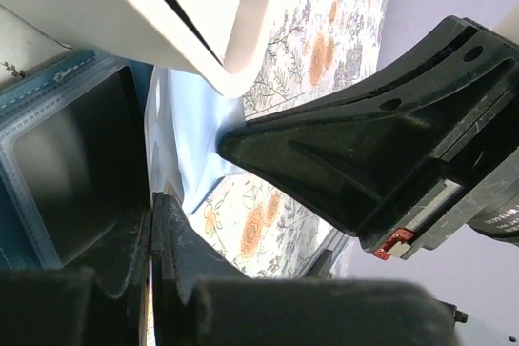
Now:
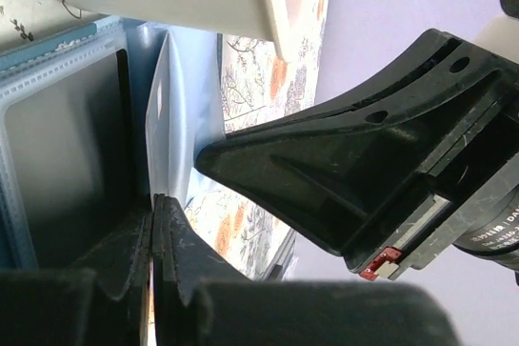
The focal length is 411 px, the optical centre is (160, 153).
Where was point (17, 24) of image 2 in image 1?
[8, 65]
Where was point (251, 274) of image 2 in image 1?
[292, 261]
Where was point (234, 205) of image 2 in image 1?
[267, 194]
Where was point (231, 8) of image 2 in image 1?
[167, 59]
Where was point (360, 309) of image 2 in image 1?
on the gripper
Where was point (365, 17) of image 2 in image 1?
out of view
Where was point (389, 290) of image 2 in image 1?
on the gripper
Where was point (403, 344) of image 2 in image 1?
on the gripper
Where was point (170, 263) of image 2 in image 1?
on the gripper
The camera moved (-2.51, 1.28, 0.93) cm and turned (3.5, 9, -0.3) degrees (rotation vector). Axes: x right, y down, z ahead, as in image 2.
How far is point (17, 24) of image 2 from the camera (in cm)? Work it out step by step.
Match in image 1: (8, 65)
Lens distortion: small
Without the rotation = (8, 65) rotated by (-3.5, -9, 0.3) degrees = (-68, 84)
Parallax in x = -68 - 17 = -85 px
Pixels from centre = -68 - 160 = -228 px
Depth = (focal length * move right - pixels from centre * move ahead) / parallax = (411 * (-2.51) - (-228) * 0.93) / (-85) = (-1031.61 - (-212.04)) / (-85) = -819.57 / (-85) = 9.6 cm
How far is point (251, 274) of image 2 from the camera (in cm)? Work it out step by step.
Match in image 1: (292, 261)
Lens distortion: small
Without the rotation = (292, 261) rotated by (-3.5, -9, 0.3) degrees = (225, 284)
Parallax in x = 225 - 251 = -26 px
Pixels from centre = 225 - 160 = 65 px
Depth = (focal length * move right - pixels from centre * move ahead) / parallax = (411 * (-2.51) - 65 * 0.93) / (-26) = (-1031.61 - 60.45) / (-26) = -1092.06 / (-26) = 42.0 cm
